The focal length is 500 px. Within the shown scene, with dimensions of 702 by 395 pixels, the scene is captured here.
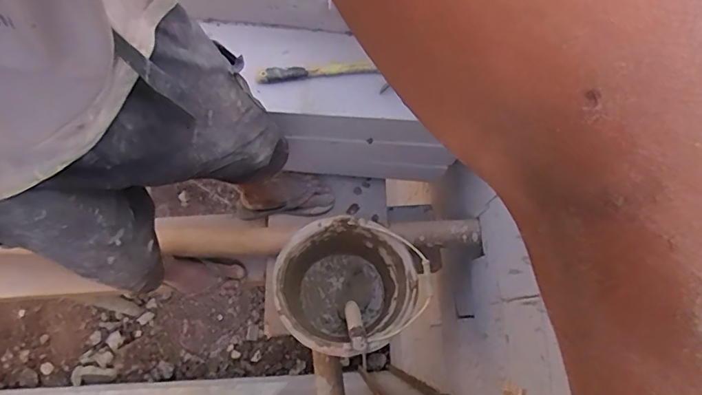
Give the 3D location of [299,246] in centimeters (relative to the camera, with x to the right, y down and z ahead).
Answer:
(-11.2, 10.6, 107.8)

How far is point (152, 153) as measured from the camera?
655 mm

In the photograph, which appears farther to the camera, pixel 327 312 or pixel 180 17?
pixel 327 312

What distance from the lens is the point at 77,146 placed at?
516 mm

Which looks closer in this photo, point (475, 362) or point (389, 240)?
point (389, 240)

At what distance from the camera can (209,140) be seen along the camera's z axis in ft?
2.348

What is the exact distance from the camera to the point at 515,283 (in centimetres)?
98.7

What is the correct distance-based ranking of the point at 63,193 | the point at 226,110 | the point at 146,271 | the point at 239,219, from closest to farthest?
1. the point at 63,193
2. the point at 226,110
3. the point at 146,271
4. the point at 239,219

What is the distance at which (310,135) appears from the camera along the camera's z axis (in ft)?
3.590

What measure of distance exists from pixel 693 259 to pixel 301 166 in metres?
1.211

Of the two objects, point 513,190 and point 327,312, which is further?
point 327,312

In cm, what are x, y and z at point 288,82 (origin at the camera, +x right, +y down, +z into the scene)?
(-12.8, -23.7, 101.7)

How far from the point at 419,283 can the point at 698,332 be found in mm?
986

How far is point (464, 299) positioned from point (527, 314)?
17.39 inches

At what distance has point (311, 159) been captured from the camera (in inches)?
48.68

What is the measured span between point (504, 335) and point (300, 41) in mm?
773

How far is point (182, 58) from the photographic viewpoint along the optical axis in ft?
1.995

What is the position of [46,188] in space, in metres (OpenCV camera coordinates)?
(-0.331, -0.009, 0.538)

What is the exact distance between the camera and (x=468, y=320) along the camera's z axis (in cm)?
133.3

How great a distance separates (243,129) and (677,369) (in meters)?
0.738

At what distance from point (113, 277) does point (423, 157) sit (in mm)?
702

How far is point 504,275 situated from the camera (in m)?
1.051

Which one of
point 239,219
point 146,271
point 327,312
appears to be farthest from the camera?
point 239,219
